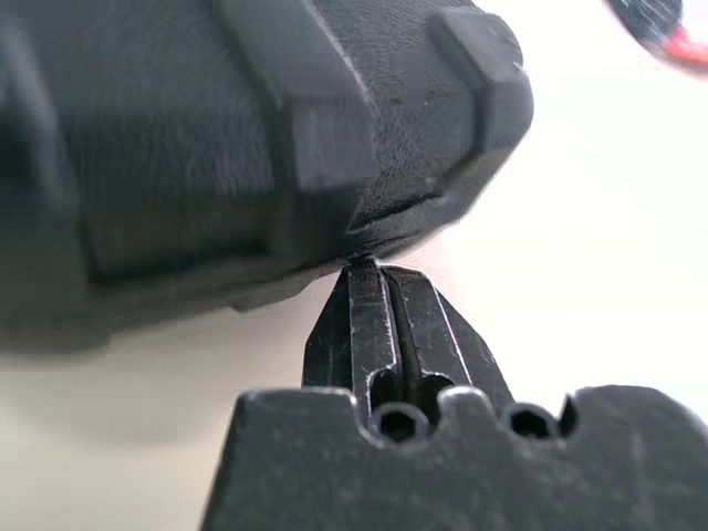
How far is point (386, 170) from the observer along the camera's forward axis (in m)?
0.070

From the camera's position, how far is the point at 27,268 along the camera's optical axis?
0.224ft

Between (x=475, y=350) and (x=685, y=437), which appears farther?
(x=475, y=350)

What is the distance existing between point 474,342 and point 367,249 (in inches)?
1.17

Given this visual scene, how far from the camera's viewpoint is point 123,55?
0.199 ft

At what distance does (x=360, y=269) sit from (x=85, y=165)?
0.161 feet

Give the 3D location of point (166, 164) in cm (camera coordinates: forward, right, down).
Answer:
(6.5, -2.7, -1.5)

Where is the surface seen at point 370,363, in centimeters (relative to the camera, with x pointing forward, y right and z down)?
(6.4, 0.3, 1.5)

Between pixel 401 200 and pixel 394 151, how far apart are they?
1.3 centimetres

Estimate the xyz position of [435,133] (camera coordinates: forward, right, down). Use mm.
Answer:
(74, 15, -22)

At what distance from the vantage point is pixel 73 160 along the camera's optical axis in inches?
2.36

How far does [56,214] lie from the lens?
61mm

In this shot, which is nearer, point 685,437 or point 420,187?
point 685,437

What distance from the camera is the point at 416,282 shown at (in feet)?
0.268

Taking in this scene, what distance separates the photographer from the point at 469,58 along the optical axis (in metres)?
0.077

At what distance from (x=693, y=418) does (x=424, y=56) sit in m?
0.064

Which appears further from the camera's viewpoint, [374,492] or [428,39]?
[428,39]

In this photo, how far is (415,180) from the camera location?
0.078 metres

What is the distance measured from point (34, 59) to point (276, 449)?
2.32 inches

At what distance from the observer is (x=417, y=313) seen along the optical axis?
0.242 feet
